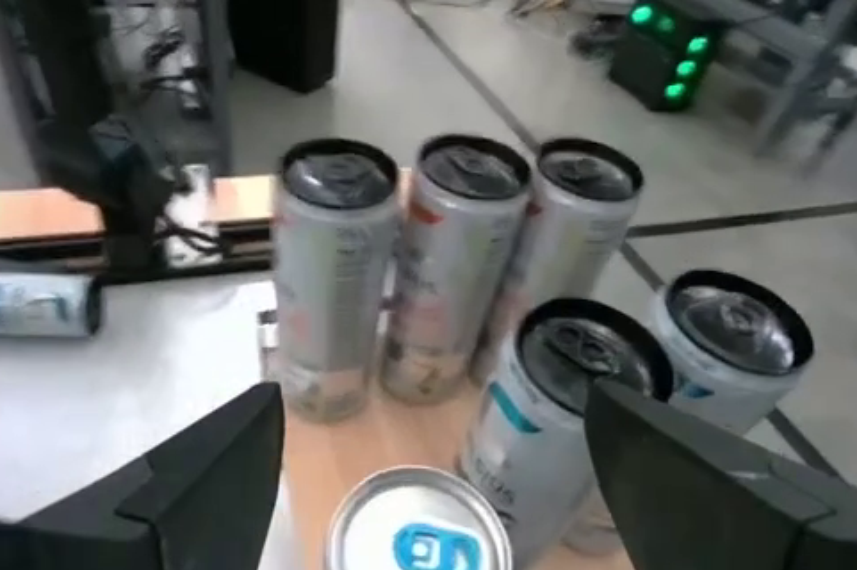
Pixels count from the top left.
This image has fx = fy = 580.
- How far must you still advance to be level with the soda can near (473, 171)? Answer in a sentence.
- The gripper's remaining advance to be level with the soda can near (473, 171) is 18.0 centimeters.
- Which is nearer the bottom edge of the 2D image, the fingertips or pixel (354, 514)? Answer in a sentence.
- Pixel (354, 514) is closer to the bottom edge than the fingertips.
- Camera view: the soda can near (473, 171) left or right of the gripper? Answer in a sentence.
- To grasp the soda can near (473, 171), the jaws have to slide right.
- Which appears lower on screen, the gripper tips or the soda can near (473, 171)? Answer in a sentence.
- The gripper tips are lower in the photo.
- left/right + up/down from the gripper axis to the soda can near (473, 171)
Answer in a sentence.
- Aligning the claw with the soda can near (473, 171) in the gripper's own frame takes 3.3 centimeters right and 2.5 centimeters up.
